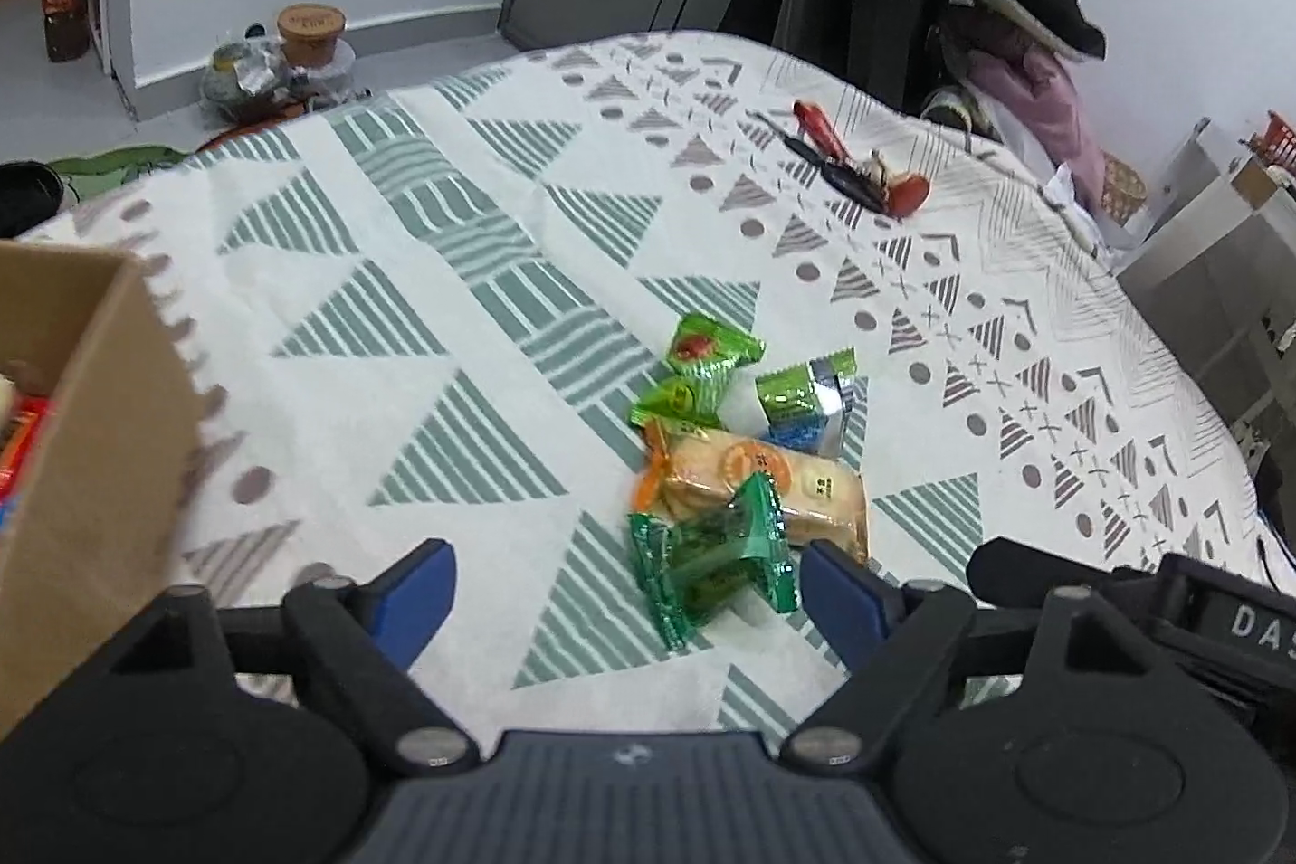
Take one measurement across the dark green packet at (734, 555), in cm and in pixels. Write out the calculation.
True span ≈ 5.7 cm
Edges: (641, 587), (785, 539)
Apparent span = √((785 - 641)² + (587 - 539)²) = 152 px
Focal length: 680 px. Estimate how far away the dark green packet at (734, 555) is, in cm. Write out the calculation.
Distance from the camera = focal length × true span / apparent span = 680 × 5.7 / 152 = 25.5 cm
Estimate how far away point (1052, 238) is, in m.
0.519
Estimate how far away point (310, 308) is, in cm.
28.4
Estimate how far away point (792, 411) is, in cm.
28.0
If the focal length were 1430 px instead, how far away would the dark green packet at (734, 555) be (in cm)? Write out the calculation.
Distance from the camera = focal length × true span / apparent span = 1430 × 5.7 / 152 = 53.6 cm
